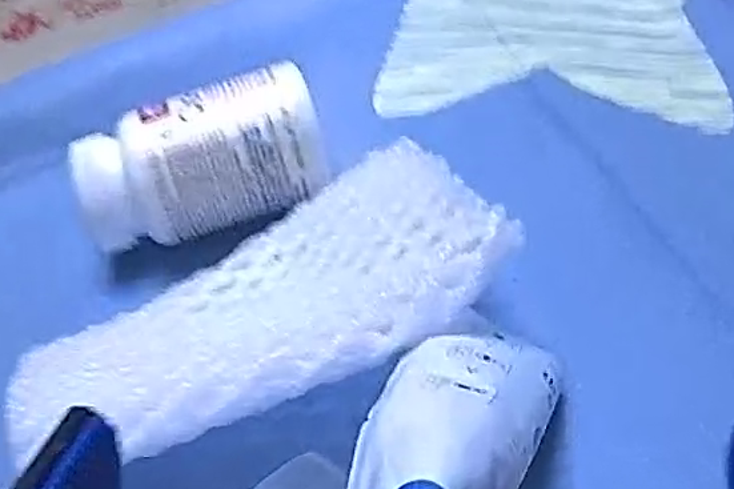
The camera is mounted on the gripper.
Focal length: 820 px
If I drag the white pouch straight toward the white pill bottle seen at (203, 160), which way does it move in the image, right or left?
left

Under the rule 'ignore the white pouch unless it is the farther of it and the white pill bottle seen at (203, 160) from the lens', is the white pouch ignored?
yes

Sweeping the white pouch closer to the white pill bottle seen at (203, 160): fingers go on which side of the white pouch, left or right, in the camera view?
right

Suppose a lens blur is added that grows stronger with distance from the camera. Which of the white pill bottle seen at (203, 160) or the white pouch would be more blurred?
the white pill bottle

